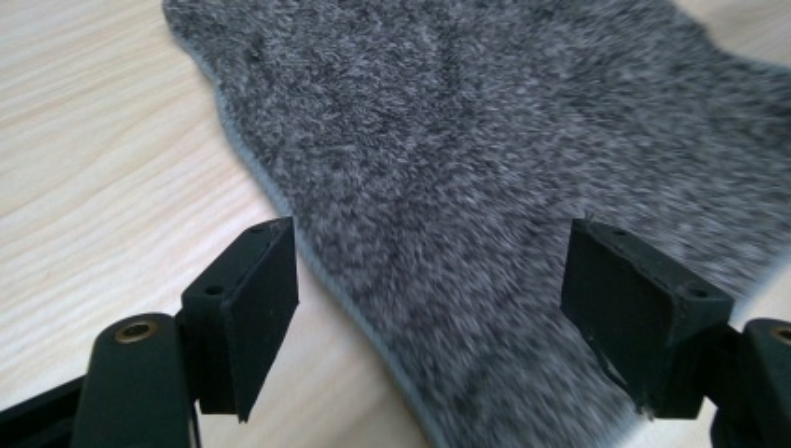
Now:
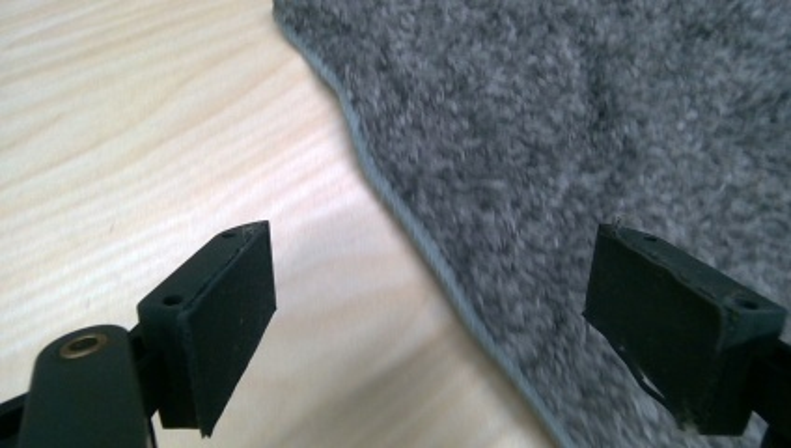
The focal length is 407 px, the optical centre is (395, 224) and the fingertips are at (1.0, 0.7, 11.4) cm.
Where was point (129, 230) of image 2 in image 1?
[65, 275]
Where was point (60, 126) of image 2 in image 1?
[3, 183]
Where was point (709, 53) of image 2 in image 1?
[550, 29]
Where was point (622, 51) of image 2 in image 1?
[468, 30]
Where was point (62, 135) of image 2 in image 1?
[3, 192]
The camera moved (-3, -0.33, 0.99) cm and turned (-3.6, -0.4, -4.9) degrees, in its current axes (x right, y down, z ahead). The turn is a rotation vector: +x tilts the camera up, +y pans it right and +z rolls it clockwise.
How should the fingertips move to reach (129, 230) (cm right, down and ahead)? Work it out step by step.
Match in image 1: (65, 275)
Lens distortion: small
Without the rotation = (65, 275) rotated by (3.6, 0.4, 4.9) degrees = (69, 221)
Parallax in x = 69 - 129 = -60 px
Pixels from centre = 69 - 395 = -326 px
Depth = (focal length * move right - pixels from centre * move ahead) / parallax = (407 * (-3) - (-326) * 0.99) / (-60) = (-1221 - (-322.74)) / (-60) = -898.26 / (-60) = 15.0 cm
Right of the camera ≈ -10.0 cm
Down from the camera ≈ 0.2 cm
From the fingertips = (right, down, depth) - fingertips = (-10.0, 0.2, 15.0) - (1.0, 0.7, 11.4) = (-11.0, -0.5, 3.6) cm
Would closing now pinch that exact spot? no
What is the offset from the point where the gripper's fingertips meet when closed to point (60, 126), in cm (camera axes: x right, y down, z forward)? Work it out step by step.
Match in image 1: (3, 183)
Lens distortion: small
Without the rotation = (3, 183) rotated by (3.6, 0.4, 4.9) degrees = (10, 124)
Parallax in x = 10 - 60 = -50 px
Pixels from centre = 10 - 395 = -385 px
Depth = (focal length * move right - pixels from centre * move ahead) / parallax = (407 * (-3) - (-385) * 0.99) / (-50) = (-1221 - (-381.15)) / (-50) = -839.85 / (-50) = 16.8 cm
Right of the camera ≈ -14.0 cm
Down from the camera ≈ -4.1 cm
From the fingertips = (right, down, depth) - fingertips = (-14.0, -4.1, 16.8) - (1.0, 0.7, 11.4) = (-15.0, -4.8, 5.4) cm
Would closing now pinch that exact spot? no
